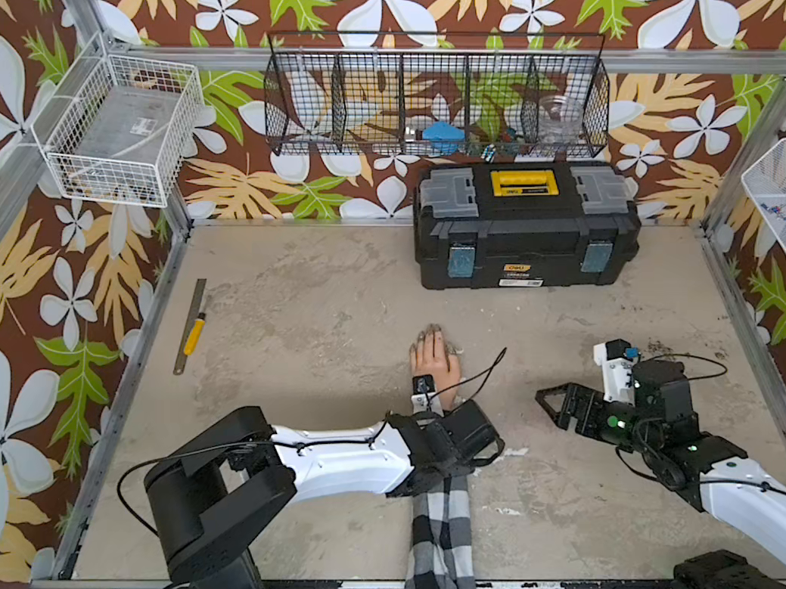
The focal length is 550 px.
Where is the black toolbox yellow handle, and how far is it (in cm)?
(533, 223), 99.0 cm
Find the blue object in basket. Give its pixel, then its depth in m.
(440, 134), 0.962 m
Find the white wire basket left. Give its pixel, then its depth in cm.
(117, 129), 86.8 cm
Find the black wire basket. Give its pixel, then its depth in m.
(487, 94), 0.995 m
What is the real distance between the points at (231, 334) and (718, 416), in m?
0.885
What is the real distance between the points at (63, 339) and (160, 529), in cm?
52.6
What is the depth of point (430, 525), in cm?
79.1
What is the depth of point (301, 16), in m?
0.907
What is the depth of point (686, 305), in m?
1.104
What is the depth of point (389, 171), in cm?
117.1
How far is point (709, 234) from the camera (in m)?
1.266
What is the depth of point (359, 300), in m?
1.105
